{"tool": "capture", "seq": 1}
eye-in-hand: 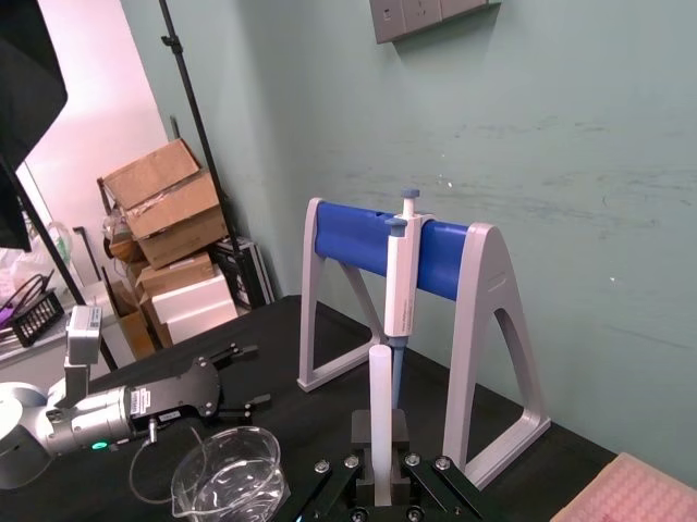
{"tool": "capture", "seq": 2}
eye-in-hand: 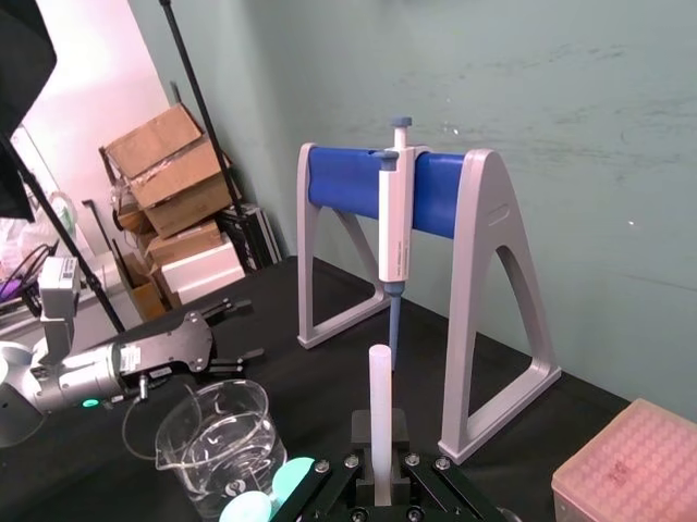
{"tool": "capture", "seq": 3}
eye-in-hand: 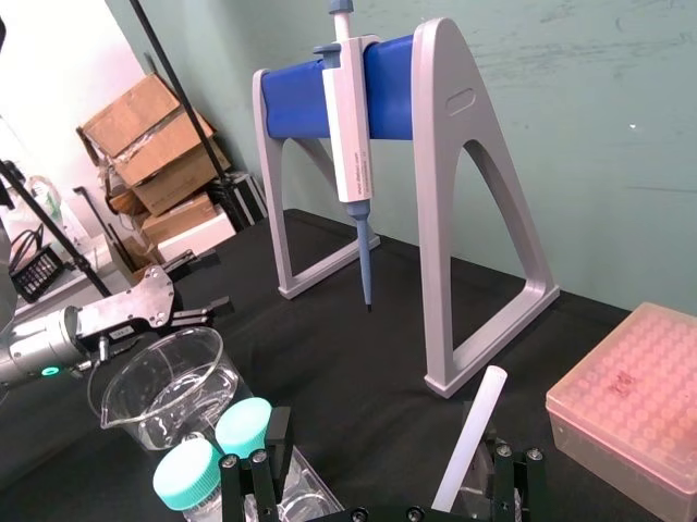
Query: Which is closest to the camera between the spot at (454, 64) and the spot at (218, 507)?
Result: The spot at (218, 507)
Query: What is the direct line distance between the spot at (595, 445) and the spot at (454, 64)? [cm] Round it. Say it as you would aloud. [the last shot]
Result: Twenty-five centimetres
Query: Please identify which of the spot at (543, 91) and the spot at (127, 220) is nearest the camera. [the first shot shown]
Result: The spot at (543, 91)
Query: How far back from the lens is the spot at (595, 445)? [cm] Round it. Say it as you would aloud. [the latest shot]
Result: Twenty-five centimetres
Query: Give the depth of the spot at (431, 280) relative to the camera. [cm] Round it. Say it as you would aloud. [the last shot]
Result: Thirty-two centimetres
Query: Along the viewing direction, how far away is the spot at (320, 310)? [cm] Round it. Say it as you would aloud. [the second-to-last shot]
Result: Seventy-one centimetres
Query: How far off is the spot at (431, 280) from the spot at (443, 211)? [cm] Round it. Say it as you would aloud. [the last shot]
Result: Five centimetres
